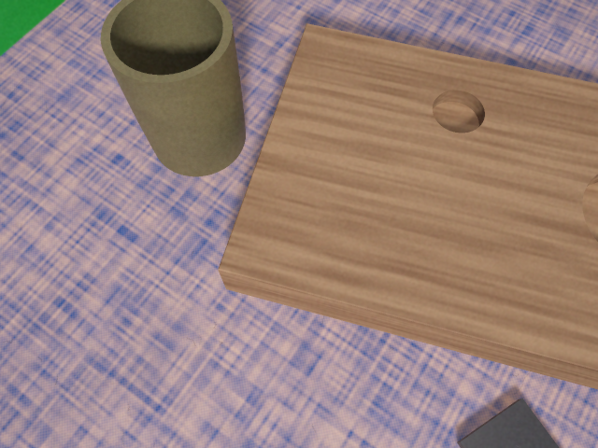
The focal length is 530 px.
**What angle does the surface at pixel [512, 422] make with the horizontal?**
About 0°

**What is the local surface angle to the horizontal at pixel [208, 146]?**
About 88°

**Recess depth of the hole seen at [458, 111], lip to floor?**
About 0.9 cm

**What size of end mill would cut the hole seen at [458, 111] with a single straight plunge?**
About 2.4 cm

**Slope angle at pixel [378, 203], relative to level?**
About 0°

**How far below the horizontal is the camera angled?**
About 66°

